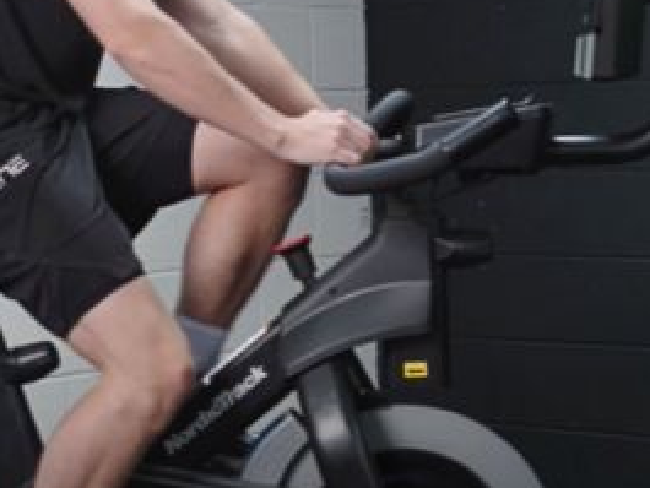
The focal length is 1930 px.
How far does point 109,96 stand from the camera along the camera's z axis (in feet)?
10.1

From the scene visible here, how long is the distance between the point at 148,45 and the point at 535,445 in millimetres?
2231

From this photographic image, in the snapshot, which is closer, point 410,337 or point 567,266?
point 410,337

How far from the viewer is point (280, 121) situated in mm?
2763

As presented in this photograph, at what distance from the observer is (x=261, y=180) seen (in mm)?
2989

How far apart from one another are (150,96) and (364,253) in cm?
45

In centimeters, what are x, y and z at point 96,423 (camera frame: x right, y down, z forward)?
(-34, 26, 287)

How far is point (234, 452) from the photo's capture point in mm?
3099

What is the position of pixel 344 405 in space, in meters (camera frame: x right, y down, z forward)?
(0.03, 0.24, 2.88)

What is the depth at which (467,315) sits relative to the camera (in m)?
4.78

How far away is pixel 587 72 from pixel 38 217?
44.3 inches

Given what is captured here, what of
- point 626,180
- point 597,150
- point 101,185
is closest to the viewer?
point 597,150

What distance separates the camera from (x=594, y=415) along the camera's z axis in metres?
4.56

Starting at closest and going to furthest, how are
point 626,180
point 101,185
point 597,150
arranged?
1. point 597,150
2. point 101,185
3. point 626,180

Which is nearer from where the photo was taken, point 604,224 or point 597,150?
point 597,150

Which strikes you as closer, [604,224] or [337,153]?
[337,153]

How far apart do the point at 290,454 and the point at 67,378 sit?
4.50ft

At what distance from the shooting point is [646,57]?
4412mm

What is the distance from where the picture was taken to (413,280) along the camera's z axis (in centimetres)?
287

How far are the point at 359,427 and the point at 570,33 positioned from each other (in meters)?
1.89

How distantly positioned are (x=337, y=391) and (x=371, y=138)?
39 cm

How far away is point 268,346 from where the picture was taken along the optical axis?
2.95 meters

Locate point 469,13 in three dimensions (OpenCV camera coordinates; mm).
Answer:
(354, -564, 4714)
